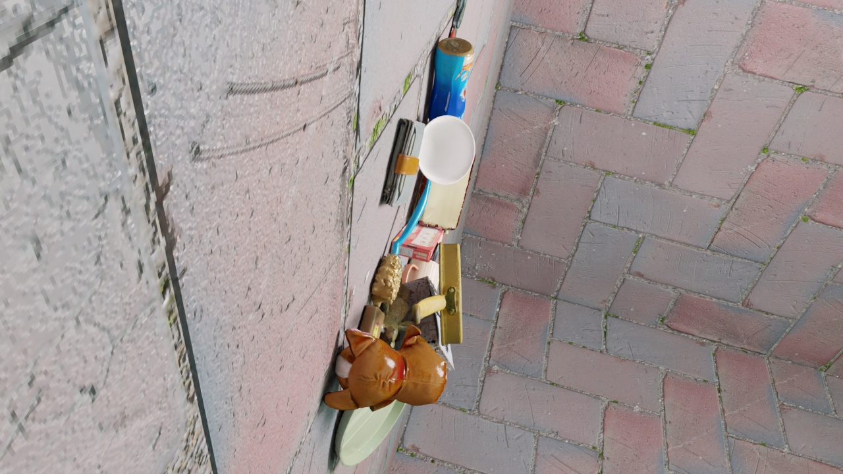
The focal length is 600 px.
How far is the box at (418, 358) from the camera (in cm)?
130.1
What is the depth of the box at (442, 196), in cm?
121.3
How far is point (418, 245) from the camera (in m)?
1.141
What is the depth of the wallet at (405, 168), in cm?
91.7
